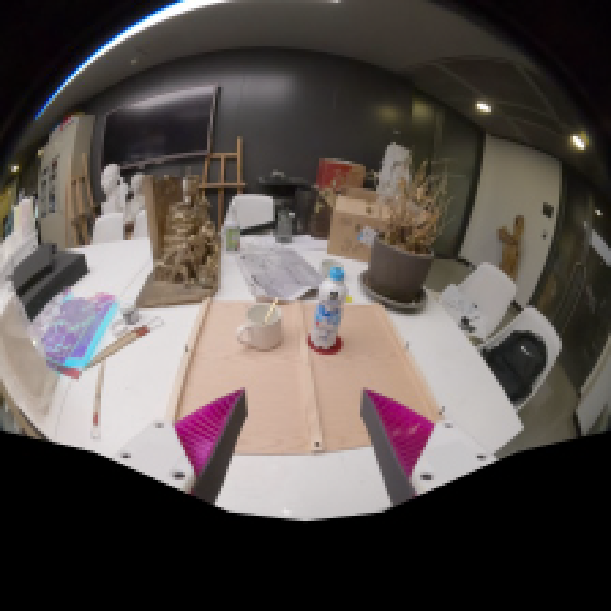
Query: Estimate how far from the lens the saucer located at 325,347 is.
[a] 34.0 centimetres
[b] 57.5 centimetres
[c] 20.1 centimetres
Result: b
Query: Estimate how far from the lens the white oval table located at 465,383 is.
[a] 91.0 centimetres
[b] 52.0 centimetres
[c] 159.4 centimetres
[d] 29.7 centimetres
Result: b
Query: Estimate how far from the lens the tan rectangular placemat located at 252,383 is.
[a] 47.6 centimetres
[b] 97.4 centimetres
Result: a
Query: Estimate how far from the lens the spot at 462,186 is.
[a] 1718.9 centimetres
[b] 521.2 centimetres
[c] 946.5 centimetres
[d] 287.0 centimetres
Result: d
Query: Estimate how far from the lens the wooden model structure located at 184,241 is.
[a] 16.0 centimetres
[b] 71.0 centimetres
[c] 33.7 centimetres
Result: b
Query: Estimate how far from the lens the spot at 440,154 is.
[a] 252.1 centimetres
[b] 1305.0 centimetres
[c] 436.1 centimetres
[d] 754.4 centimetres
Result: a
